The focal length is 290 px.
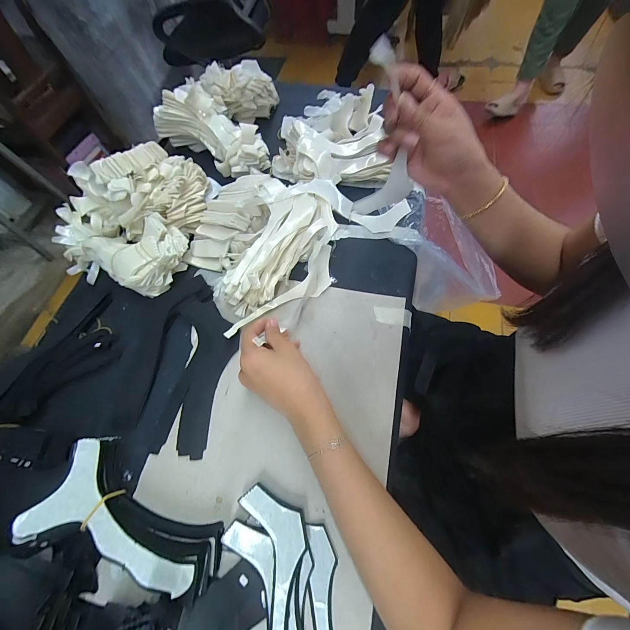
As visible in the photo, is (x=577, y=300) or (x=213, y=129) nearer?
(x=577, y=300)

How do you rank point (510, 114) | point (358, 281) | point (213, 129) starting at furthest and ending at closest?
point (510, 114)
point (213, 129)
point (358, 281)

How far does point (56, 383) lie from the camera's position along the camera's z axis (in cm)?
37.0

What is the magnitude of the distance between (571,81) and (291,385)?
2.476 meters

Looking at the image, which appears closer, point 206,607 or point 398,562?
point 398,562

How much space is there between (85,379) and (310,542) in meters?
0.338

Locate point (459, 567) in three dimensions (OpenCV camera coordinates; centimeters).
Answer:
(17.9, 31.3, 35.8)

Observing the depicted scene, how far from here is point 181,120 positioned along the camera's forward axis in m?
0.496

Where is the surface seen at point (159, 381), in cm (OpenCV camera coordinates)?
(-20.2, 8.6, 37.5)

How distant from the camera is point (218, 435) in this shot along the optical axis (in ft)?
1.122

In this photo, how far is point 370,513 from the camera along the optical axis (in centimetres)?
24.3

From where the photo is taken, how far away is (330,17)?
6.737 feet

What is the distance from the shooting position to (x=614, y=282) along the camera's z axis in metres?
0.188

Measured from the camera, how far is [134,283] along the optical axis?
0.389 metres

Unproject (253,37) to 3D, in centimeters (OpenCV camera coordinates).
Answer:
(-28.8, -129.9, 135.2)

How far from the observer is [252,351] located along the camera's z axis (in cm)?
29.6

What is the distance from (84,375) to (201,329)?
6.27 inches

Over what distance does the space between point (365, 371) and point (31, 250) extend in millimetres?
1879

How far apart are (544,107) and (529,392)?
7.325 feet

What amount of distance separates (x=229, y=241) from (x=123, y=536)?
353mm

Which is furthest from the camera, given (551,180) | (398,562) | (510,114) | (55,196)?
(551,180)

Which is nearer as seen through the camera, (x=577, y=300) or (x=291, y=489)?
(x=577, y=300)

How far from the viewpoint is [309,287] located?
0.404 meters
